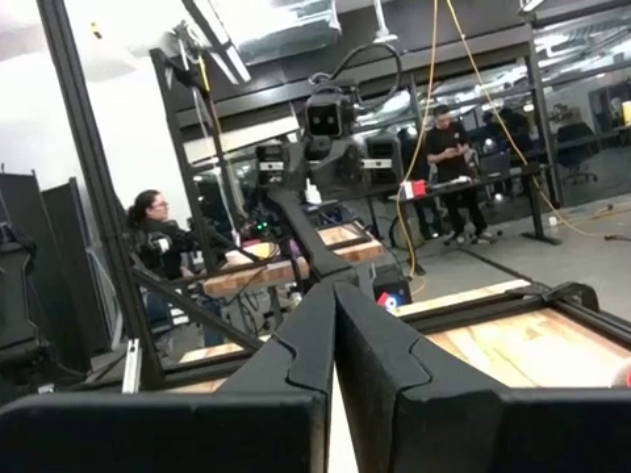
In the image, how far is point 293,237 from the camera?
2.796 feet

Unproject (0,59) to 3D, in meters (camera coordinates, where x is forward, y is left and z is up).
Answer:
(3.506, 2.679, 1.504)

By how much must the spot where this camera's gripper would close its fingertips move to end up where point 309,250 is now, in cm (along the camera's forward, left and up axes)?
(68.1, 1.9, -0.7)

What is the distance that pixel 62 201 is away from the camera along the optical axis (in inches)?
142.78

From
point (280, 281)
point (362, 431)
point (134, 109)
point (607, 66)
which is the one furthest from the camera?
point (607, 66)

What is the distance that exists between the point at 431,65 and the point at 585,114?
5.973 feet

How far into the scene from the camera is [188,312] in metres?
0.779

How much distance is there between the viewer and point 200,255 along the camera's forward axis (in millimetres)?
2139

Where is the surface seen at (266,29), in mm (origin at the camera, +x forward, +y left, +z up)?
(4080, 477, 1990)

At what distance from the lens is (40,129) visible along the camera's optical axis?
3.579 meters

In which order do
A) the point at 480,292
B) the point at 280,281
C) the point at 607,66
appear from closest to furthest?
the point at 480,292
the point at 280,281
the point at 607,66

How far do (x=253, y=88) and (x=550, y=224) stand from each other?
3881 mm

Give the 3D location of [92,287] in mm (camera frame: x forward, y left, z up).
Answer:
(3622, 1931, -437)

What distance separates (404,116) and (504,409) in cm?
513.2

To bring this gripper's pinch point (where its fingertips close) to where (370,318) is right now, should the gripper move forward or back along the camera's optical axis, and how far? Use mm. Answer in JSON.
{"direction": "back", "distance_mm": 26}

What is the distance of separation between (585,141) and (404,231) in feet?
7.411

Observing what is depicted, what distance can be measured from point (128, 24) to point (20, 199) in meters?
1.652

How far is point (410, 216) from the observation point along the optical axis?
532.2 cm

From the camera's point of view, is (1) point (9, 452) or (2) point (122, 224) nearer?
(1) point (9, 452)

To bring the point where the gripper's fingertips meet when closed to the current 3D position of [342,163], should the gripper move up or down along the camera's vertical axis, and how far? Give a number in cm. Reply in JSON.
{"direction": "up", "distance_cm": 10.4}

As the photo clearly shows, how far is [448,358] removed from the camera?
0.068 meters

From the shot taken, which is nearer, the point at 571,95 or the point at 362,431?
the point at 362,431

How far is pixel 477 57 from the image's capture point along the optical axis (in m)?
4.798

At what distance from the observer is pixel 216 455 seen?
0.034 meters

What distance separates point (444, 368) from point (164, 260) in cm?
208.6

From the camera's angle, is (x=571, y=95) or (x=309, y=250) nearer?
(x=309, y=250)

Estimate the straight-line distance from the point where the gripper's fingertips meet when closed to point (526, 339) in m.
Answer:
0.657
